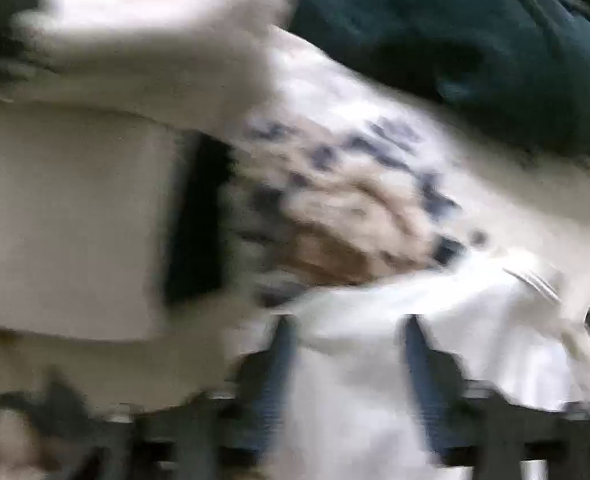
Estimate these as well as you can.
Locate a dark teal garment with one point. If it isn't there, say N/A.
Answer: (513, 3)
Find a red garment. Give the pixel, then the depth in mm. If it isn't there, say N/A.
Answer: N/A
So how far away from us is the spot at (370, 271) in this picture?
Answer: 192 mm
From where this photo was taken, how far away is the floral bedsheet at (342, 199)? If it isn't there, say N/A.
Answer: 210 mm
